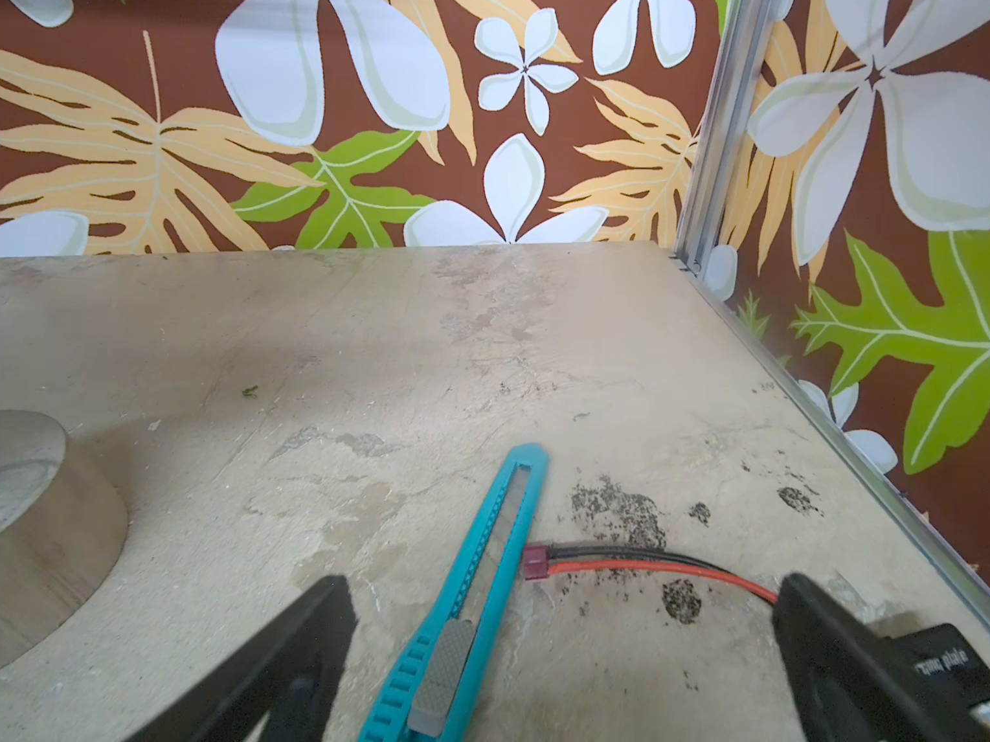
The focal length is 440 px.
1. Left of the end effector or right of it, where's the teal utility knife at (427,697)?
left
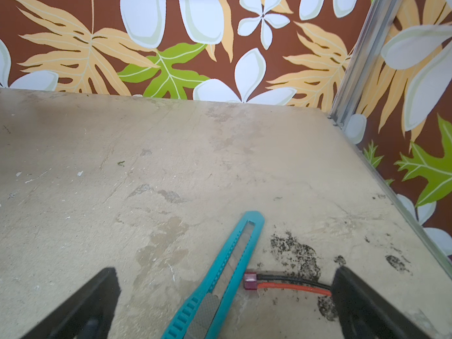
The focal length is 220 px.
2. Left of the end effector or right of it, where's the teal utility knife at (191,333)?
left
